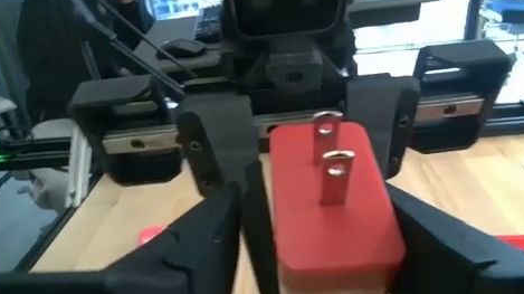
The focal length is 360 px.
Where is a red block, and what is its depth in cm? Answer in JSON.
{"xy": [340, 242], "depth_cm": 7.9}
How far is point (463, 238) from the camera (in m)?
0.07
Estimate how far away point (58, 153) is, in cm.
61.9
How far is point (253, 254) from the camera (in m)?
0.11
